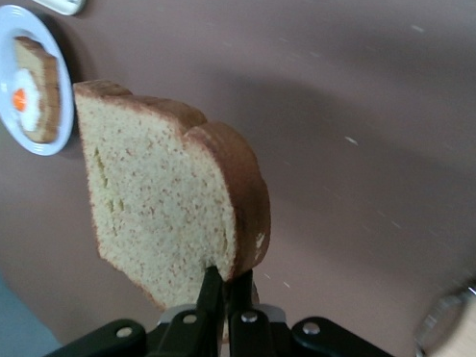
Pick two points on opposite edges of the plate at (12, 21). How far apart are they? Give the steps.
True span ≈ 21.5 cm
Opposite edges: (9, 5), (46, 155)
Span in the image = √((46 − 9)² + (155 − 5)²) = 154 px
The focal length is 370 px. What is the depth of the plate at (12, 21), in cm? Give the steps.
Depth = focal length × true span ÷ span in the image = 370 × 21.5 ÷ 154 = 51.7 cm
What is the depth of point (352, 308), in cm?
39.0
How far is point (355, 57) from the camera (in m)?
0.317
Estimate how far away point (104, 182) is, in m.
0.207
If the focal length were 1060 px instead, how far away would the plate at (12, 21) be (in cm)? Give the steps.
Depth = focal length × true span ÷ span in the image = 1060 × 21.5 ÷ 154 = 148.0 cm
